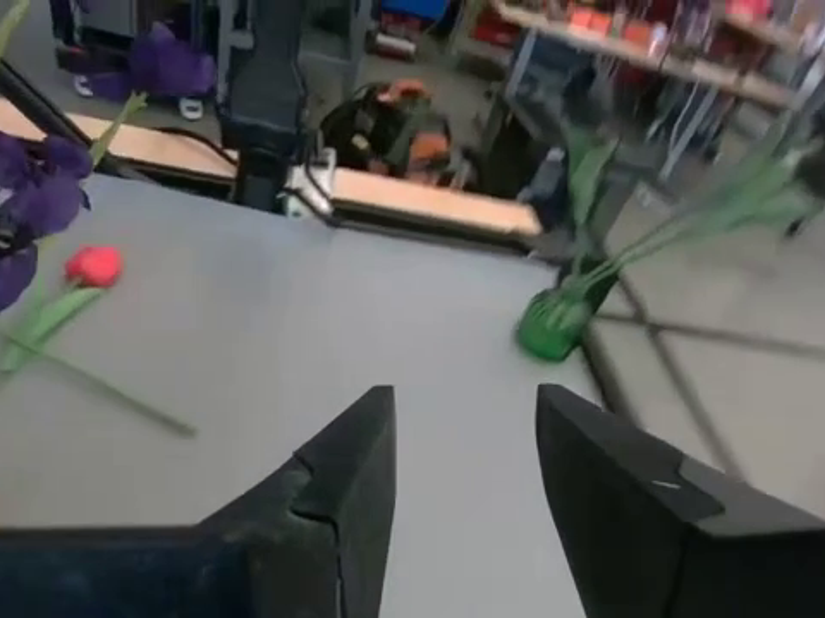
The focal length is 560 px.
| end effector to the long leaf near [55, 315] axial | 310 mm. |
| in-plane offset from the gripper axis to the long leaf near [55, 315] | Left: 293 mm / down: 99 mm. |
